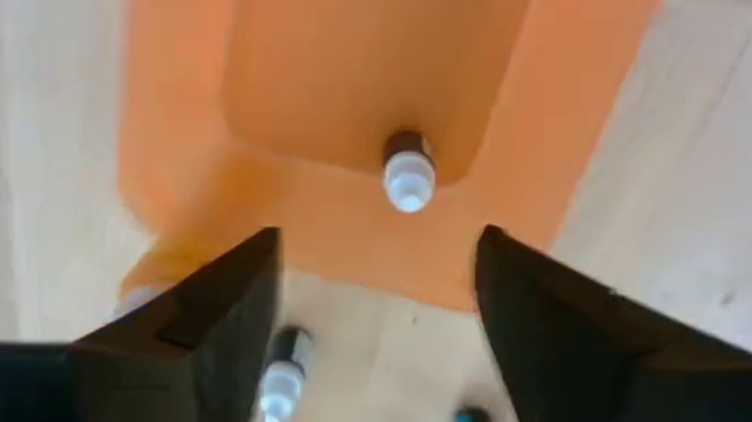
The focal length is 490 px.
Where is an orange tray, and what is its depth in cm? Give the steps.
Position in the image: (356, 14)
Endpoints: (125, 97), (612, 97)
Size in the image = 612 - 125 = 487 px
True size ~ 19.4 cm
Depth = focal length * true size / size in the image = 490 * 19.4 / 487 = 19.5 cm
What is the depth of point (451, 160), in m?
0.201
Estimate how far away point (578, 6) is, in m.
0.175
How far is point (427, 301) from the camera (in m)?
0.228
